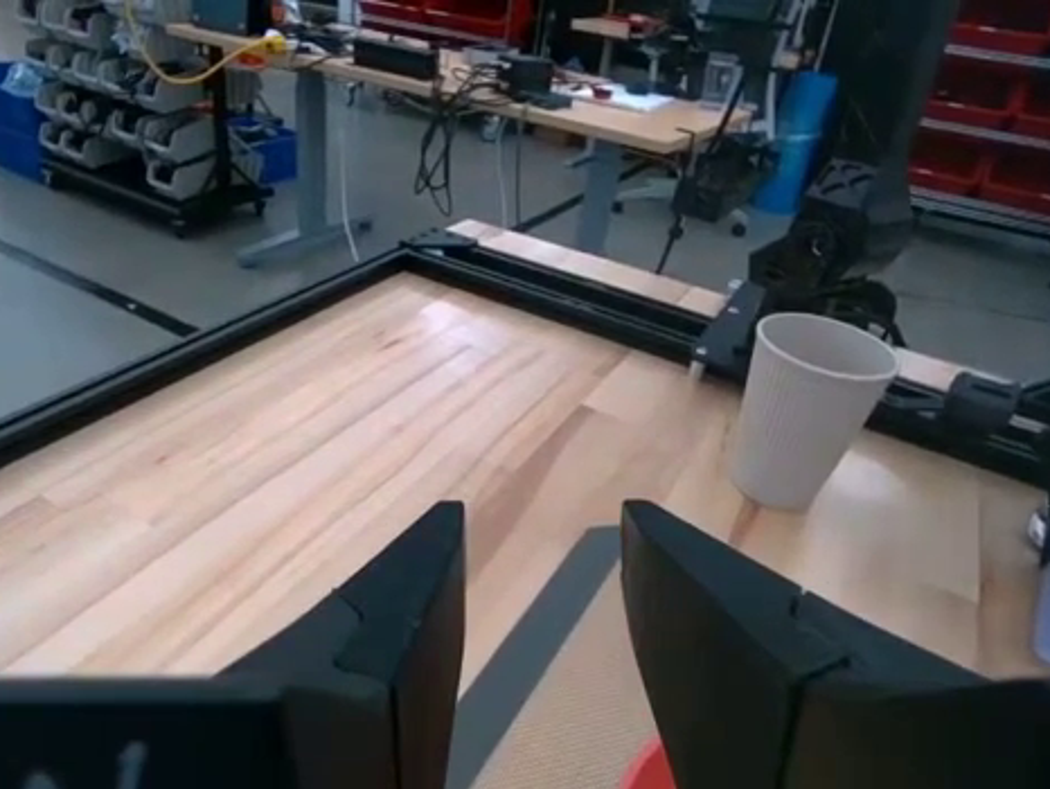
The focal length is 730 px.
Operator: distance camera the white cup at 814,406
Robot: 0.428 metres
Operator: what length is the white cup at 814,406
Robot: 0.124 metres
